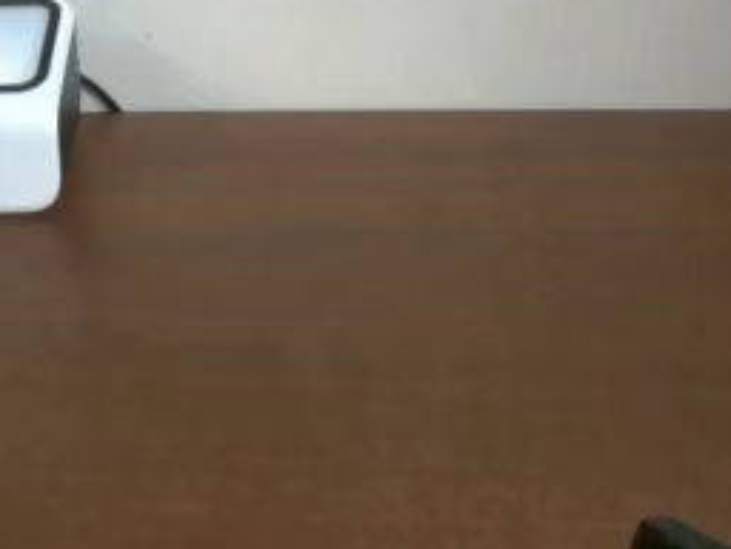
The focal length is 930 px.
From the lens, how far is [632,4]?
2.005 feet

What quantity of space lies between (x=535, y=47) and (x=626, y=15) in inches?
2.23

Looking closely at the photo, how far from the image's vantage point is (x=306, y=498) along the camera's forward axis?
33.0 centimetres

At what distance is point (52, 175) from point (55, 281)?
7.4 cm

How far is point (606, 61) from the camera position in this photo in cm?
63.1

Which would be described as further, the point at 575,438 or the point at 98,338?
the point at 98,338

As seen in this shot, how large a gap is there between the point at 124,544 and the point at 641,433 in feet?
0.638

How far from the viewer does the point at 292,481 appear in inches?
13.21

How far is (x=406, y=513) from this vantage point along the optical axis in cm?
32.9

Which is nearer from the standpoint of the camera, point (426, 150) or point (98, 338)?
point (98, 338)

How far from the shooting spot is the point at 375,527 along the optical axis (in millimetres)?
323

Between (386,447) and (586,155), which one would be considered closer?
(386,447)

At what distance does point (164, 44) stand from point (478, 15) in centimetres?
20.2

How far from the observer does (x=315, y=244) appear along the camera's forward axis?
475 millimetres

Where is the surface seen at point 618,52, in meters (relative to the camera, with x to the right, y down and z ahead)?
(0.157, -0.142, 0.628)

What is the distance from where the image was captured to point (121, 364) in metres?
0.384

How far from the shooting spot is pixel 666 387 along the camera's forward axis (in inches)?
15.67

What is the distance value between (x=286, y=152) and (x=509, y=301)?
0.606ft

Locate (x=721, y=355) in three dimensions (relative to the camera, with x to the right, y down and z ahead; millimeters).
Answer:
(141, 32, 417)

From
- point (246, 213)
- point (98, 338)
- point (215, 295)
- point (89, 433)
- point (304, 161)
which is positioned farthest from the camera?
point (304, 161)

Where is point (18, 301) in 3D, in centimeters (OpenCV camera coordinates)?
(-16.3, 1.4, 41.7)

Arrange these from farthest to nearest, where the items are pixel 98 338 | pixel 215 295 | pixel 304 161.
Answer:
pixel 304 161 → pixel 215 295 → pixel 98 338

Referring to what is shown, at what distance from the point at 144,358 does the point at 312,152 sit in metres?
0.216
